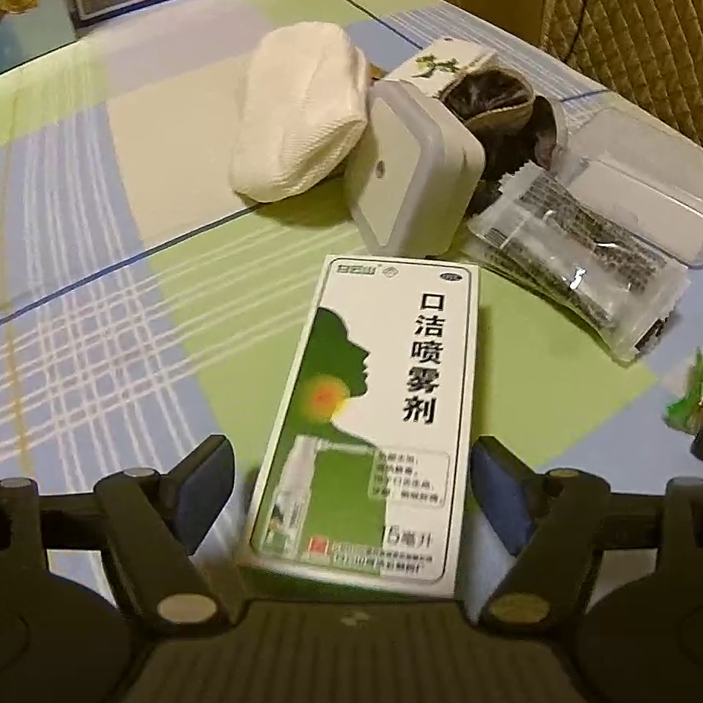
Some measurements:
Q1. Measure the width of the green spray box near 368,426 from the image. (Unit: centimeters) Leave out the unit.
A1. 5.1

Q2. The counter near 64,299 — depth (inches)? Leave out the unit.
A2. 9.3

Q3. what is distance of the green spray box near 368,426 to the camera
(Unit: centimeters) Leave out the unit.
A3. 14.5

